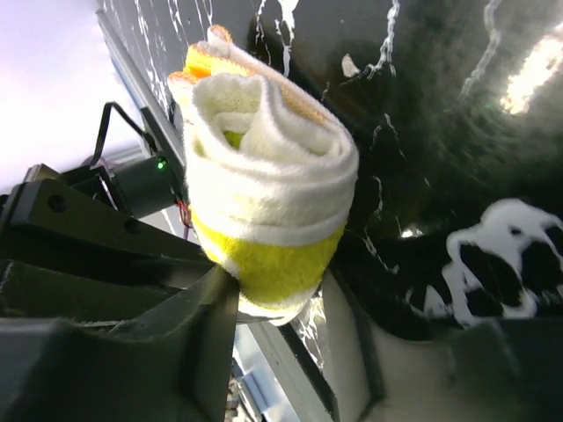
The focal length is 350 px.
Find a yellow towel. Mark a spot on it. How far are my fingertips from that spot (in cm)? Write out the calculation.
Where the fingertips would meet: pixel (280, 259), depth ≈ 14.9 cm
Yellow towel: pixel (264, 176), depth ≈ 9.1 cm
Forward = object depth - fingertip depth = 9.1 - 14.9 = -5.8 cm
Right of the fingertips ≈ -0.4 cm
Down from the fingertips ≈ -3.0 cm
Distance = √(forward² + right² + down²) = √((-5.8)² + (-0.4)² + (-3.0)²) = 6.5 cm
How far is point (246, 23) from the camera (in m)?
0.130
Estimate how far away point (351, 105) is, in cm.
9.7
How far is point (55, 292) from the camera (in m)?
0.131
